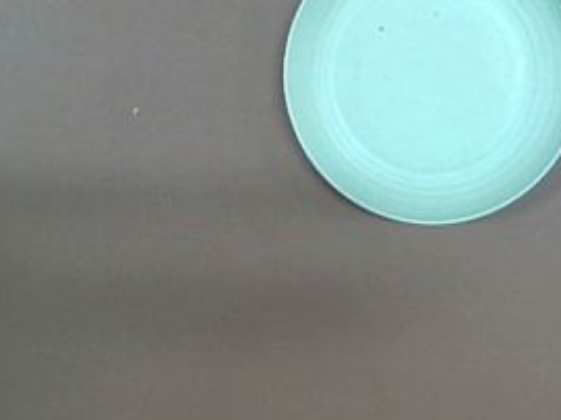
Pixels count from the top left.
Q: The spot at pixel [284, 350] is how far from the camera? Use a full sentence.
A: In this image, the depth of the spot at pixel [284, 350] is roughly 668 mm.
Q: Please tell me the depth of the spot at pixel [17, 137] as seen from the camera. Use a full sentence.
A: Looking through the camera, the spot at pixel [17, 137] is about 681 mm away.
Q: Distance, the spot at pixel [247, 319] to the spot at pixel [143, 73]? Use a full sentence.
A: The spot at pixel [247, 319] and the spot at pixel [143, 73] are 214 mm apart.
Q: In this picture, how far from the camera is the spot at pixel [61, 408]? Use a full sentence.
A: In camera coordinates, the spot at pixel [61, 408] has a depth of 714 mm.
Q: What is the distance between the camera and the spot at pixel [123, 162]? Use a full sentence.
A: From the viewpoint of this photo, the spot at pixel [123, 162] is 668 mm away.
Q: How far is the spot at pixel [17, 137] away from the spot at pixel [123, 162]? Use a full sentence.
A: As the crow flies, the spot at pixel [17, 137] to the spot at pixel [123, 162] is 88 mm.
